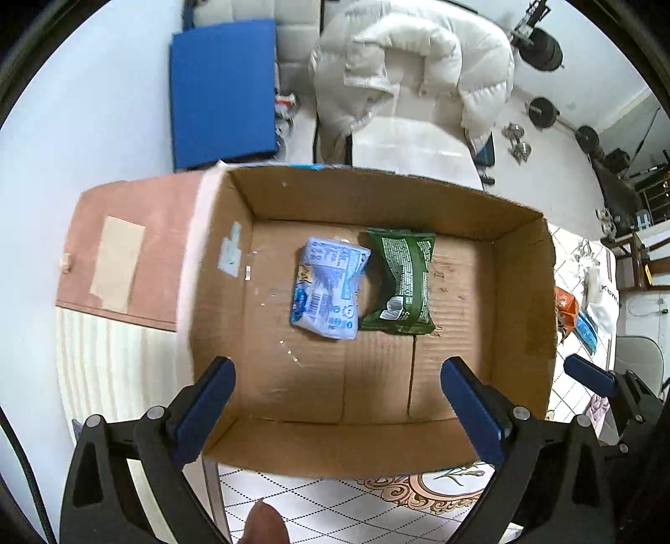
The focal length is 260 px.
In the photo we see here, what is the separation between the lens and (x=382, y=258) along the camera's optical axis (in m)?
0.26

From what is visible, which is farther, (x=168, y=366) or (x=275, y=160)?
(x=275, y=160)

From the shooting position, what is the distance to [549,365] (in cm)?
18.9

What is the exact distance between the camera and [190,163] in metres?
0.57

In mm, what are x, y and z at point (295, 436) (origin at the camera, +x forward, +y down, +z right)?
(227, 157, -41)

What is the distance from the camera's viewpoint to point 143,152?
0.45m

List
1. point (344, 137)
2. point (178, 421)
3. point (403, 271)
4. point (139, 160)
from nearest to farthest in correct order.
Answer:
point (178, 421), point (403, 271), point (139, 160), point (344, 137)

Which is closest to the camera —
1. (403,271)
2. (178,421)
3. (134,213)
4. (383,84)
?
(178,421)

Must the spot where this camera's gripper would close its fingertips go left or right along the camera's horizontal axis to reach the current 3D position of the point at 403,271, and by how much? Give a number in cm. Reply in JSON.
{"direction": "right", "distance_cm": 6.6}

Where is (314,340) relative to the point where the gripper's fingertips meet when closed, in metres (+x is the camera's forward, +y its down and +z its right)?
(0.145, 0.028, -0.023)

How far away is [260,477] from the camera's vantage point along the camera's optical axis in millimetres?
253

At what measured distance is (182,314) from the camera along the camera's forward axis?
0.904 feet

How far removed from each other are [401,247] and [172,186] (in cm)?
32.2

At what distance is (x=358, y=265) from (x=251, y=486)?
31.8 centimetres

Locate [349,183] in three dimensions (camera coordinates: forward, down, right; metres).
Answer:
(0.208, -0.085, 0.011)

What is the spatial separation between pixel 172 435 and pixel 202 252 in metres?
0.15

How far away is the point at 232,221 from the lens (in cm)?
22.2

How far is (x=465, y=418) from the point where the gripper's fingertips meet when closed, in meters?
0.07

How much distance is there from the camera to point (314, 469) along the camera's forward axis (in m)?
0.17

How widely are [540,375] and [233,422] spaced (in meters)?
0.34

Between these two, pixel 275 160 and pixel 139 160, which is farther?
pixel 275 160

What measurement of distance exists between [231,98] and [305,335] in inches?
24.40

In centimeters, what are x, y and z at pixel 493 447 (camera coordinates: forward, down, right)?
(5.8, 5.2, 5.0)

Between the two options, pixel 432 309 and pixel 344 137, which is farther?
pixel 344 137

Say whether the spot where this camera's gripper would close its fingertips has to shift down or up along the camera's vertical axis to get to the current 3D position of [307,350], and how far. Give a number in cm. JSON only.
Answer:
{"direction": "down", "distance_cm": 4.0}

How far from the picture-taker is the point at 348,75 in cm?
47.4

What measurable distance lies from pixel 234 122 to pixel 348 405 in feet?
2.21
